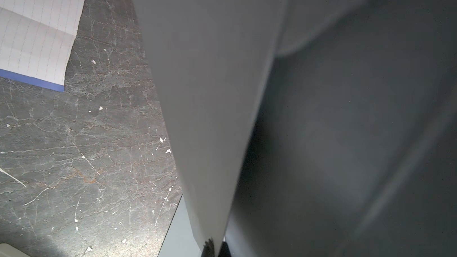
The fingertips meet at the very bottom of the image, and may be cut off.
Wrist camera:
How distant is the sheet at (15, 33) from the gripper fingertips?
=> 14.6 inches.
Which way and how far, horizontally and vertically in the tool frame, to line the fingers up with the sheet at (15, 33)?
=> 10.6 inches to the left, then 4.0 inches up.
